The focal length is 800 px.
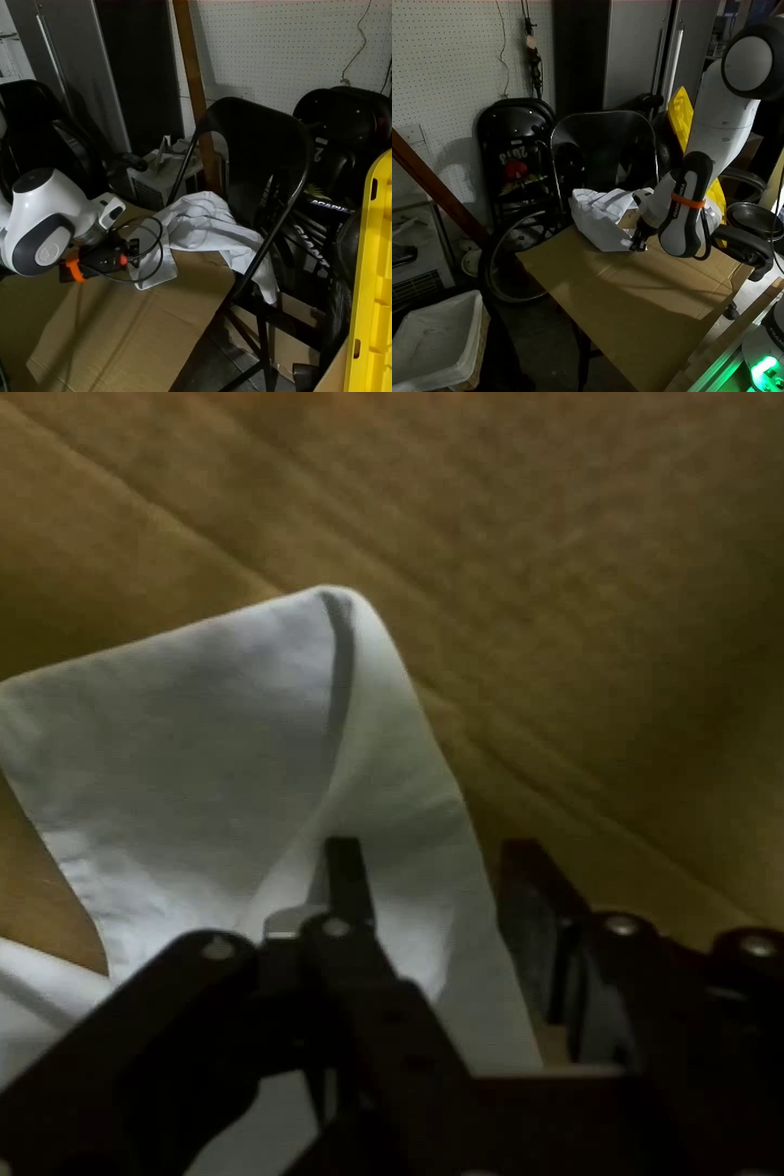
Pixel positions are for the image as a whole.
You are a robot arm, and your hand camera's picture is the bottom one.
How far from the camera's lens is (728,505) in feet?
0.521

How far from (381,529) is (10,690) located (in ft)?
0.348

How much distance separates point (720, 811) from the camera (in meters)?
0.197

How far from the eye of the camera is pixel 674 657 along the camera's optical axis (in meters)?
0.177

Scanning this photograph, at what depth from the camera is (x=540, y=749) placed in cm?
19.3

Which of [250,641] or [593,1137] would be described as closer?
[593,1137]

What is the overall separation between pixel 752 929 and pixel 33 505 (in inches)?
6.53

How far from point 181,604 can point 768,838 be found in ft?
0.485

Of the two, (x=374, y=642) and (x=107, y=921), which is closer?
(x=374, y=642)

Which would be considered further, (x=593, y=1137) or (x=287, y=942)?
(x=287, y=942)

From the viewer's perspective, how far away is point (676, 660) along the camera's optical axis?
0.177 metres

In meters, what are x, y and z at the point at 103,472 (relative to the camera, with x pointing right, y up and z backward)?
(-0.062, 0.067, -0.167)

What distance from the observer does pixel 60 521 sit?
17.4cm

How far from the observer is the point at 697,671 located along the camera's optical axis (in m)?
0.178

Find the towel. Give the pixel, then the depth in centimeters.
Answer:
(201, 751), 20.5 centimeters

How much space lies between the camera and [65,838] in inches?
9.00

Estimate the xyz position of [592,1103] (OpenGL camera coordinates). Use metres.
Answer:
(0.022, -0.037, -0.095)

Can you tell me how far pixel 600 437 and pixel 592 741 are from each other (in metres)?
0.066
